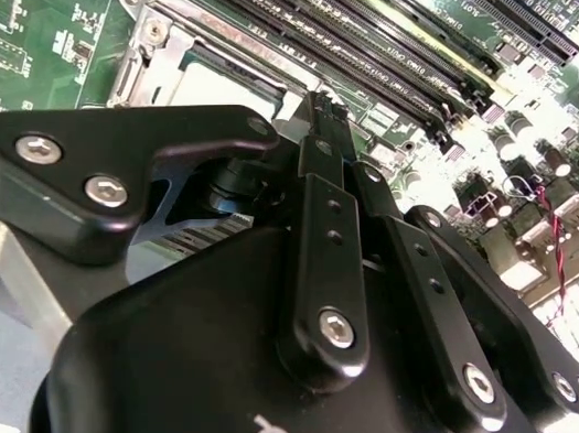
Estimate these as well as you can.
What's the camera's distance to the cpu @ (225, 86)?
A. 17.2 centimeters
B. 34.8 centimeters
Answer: A.
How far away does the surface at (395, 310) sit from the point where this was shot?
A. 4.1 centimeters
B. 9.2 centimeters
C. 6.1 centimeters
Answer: B.
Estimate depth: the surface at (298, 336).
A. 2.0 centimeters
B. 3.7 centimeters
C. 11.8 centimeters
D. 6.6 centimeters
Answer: D.
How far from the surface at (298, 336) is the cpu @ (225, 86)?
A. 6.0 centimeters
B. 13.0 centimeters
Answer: B.
